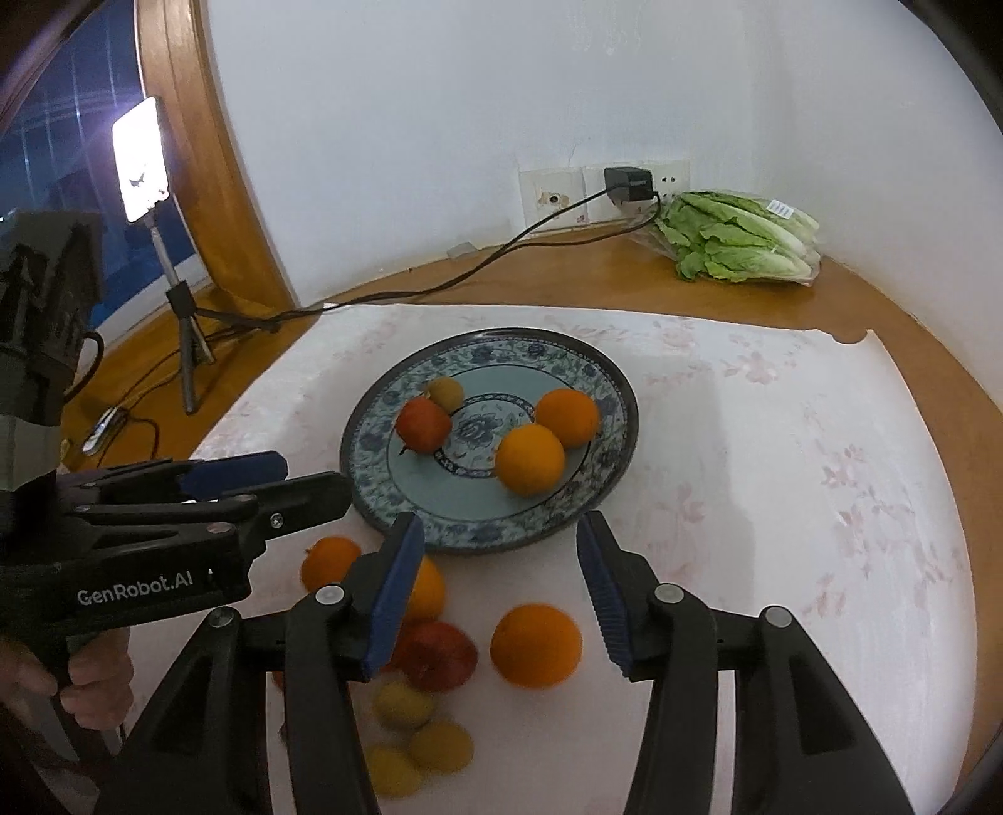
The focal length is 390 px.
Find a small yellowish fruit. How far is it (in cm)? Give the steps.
Pixel: (447, 392)
Opposite edges: (431, 380), (461, 405)
Span in pixels = √((461 - 431)² + (405 - 380)²) = 39 px
Real span ≈ 2.5 cm
Distance = focal length · real span / span in pixels = 390 · 2.5 / 39 = 25.0 cm
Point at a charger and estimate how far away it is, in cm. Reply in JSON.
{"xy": [627, 182], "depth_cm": 38.0}
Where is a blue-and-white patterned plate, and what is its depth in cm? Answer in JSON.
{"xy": [370, 452], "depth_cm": 22.7}
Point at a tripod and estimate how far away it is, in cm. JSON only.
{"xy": [182, 301], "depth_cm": 33.0}
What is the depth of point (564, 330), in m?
0.31
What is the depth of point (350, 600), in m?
0.07
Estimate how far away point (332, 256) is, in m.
0.44
